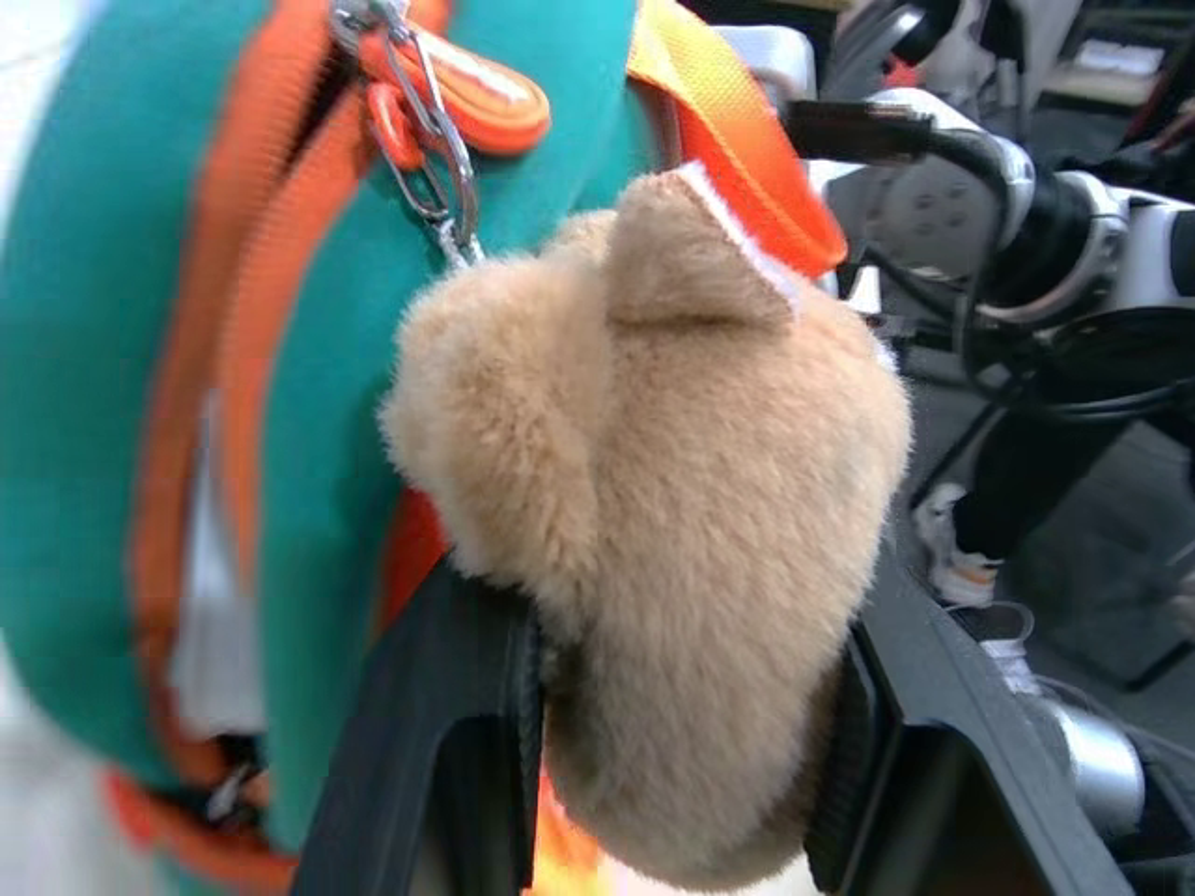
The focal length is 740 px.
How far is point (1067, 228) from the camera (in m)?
0.277
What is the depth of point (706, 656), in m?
0.065
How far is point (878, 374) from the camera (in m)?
0.072
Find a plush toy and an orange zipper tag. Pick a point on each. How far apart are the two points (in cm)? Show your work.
Plush toy: pixel (648, 430), depth ≈ 6.7 cm
Orange zipper tag: pixel (499, 111), depth ≈ 9.4 cm
Difference across the image ≈ 4.5 cm
Depth difference = 9.4 − 6.7 = 2.7 cm
Total distance = √(difference across the image² + depth difference²) = √(4.5² + 2.7²) = 5.2 cm
